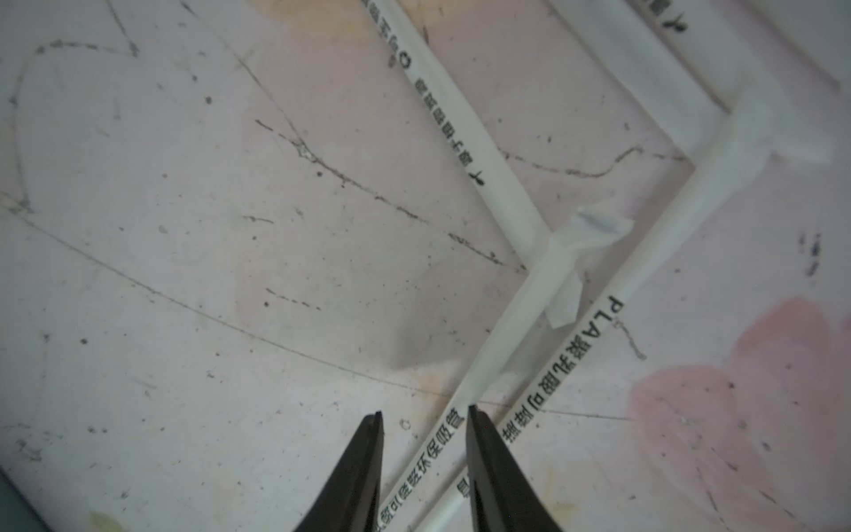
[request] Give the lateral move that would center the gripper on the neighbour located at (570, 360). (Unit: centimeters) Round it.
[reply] Right 5 cm
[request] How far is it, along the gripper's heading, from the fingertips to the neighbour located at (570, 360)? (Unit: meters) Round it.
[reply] 0.02 m
